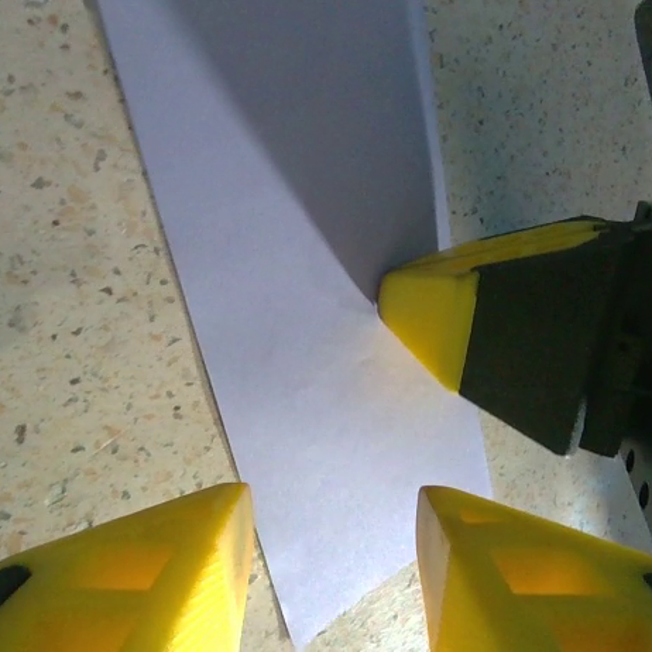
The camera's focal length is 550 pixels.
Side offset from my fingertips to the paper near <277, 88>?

Around 1.6 centimetres left.

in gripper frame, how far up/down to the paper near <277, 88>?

Go 6.0 centimetres up.

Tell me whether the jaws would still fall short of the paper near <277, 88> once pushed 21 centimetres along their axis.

No

